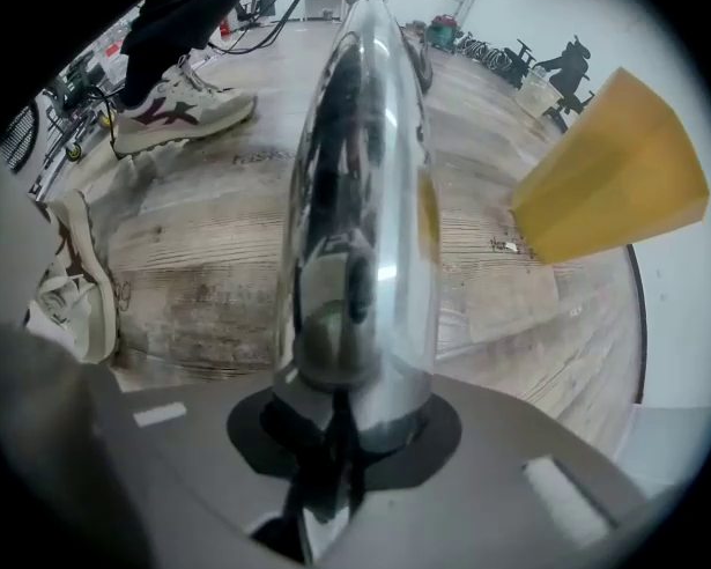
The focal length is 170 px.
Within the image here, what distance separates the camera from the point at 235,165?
7.16 inches

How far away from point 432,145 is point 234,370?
1.374 ft

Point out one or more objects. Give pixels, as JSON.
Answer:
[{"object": "chrome wand", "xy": [356, 193]}]

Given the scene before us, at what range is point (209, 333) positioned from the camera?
5.49 inches

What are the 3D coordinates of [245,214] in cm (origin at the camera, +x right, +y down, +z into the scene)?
(-12.4, -7.9, 17.0)

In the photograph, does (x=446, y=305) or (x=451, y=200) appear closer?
(x=446, y=305)

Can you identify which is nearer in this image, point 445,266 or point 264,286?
point 264,286

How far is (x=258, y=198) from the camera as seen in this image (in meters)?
0.176

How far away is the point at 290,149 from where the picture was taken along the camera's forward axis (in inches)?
7.81

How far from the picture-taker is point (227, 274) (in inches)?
6.06

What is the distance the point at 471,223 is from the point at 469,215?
14mm

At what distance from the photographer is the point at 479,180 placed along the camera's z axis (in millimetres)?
237

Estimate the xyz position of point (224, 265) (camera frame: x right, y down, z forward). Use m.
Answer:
(-0.135, -0.019, 0.155)

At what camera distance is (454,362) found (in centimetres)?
16.8

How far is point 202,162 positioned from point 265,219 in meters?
0.173

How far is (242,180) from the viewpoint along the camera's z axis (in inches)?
7.02

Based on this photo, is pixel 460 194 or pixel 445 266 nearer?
pixel 445 266
